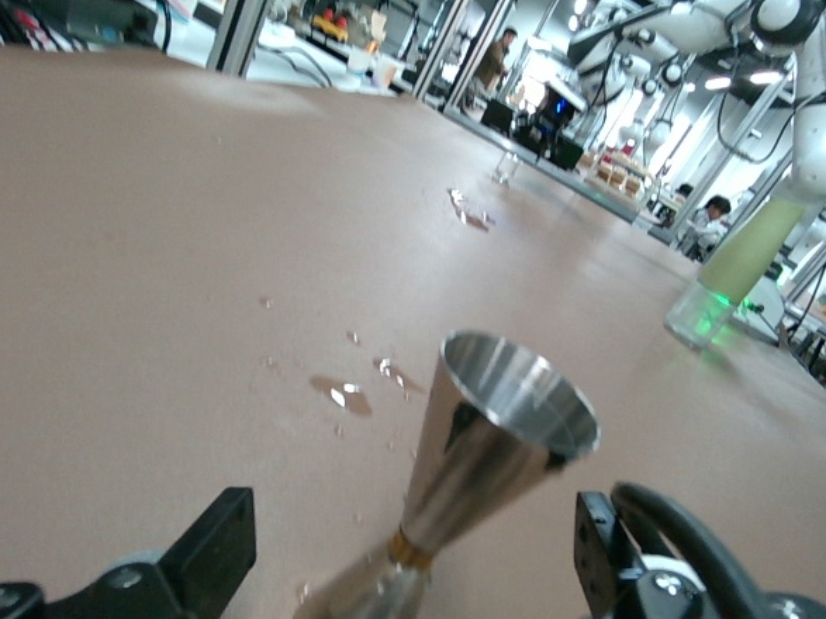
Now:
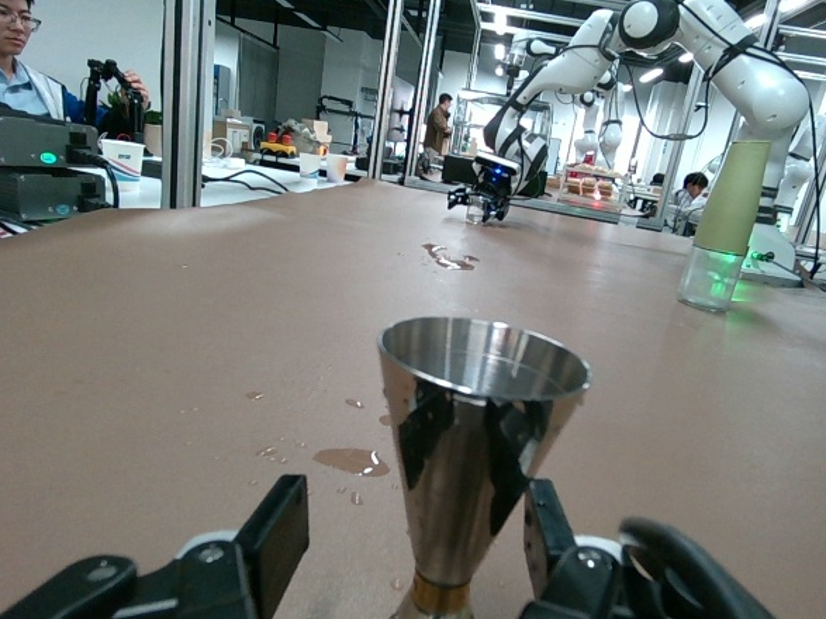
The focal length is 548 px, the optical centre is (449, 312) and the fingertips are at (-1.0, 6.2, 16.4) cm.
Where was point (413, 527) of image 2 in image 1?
[414, 495]
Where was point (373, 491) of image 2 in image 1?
[354, 428]
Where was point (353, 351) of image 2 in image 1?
[362, 283]
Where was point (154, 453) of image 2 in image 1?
[169, 333]
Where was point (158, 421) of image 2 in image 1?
[176, 301]
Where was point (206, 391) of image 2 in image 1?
[223, 284]
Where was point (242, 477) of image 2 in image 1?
[244, 381]
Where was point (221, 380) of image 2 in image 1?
[238, 276]
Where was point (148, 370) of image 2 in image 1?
[173, 245]
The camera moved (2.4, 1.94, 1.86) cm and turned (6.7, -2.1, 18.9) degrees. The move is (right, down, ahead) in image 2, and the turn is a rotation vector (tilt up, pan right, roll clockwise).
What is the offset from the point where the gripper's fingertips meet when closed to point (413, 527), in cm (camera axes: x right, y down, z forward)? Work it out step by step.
In image 1: (414, 495)
Lens distortion: small
Without the rotation = (414, 495) rotated by (-6.7, 2.1, -18.9) degrees = (508, 567)
Disparity in x = 508 - 413 = 95 px
Pixels from centre = 508 - 449 = 59 px
Depth = (focal length × move right - pixels from centre × move ahead) / disparity = (548 × 2.4 - 59 × 1.86) / 95 = (1315.2 - 109.74) / 95 = 1205.46 / 95 = 12.7 cm
Right of the camera = (x - centre x) × depth / focal length = (413 - 449) × 12.7 / 548 = -0.8 cm
Down from the camera = (y - centre y) × depth / focal length = (527 - 312) × 12.7 / 548 = 5.0 cm
From the fingertips = (right, down, depth) - fingertips = (-0.8, 5.0, 12.7) - (-1.0, 6.2, 16.4) = (0.2, -1.2, -3.7) cm
Would the fingertips close on that exact spot? maybe
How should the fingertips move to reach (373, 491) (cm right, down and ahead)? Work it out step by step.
In image 1: (354, 428)
Lens distortion: small
Without the rotation = (354, 428) rotated by (-6.7, 2.1, -18.9) degrees = (426, 518)
Disparity in x = 426 - 373 = 53 px
Pixels from centre = 426 - 449 = -23 px
Depth = (focal length × move right - pixels from centre × move ahead) / disparity = (548 × 2.4 - (-23) × 1.86) / 53 = (1315.2 - (-42.78)) / 53 = 1357.98 / 53 = 25.6 cm
Right of the camera = (x - centre x) × depth / focal length = (373 - 449) × 25.6 / 548 = -3.6 cm
Down from the camera = (y - centre y) × depth / focal length = (491 - 312) × 25.6 / 548 = 8.4 cm
From the fingertips = (right, down, depth) - fingertips = (-3.6, 8.4, 25.6) - (-1.0, 6.2, 16.4) = (-2.6, 2.2, 9.2) cm
Would the fingertips close on that exact spot? no
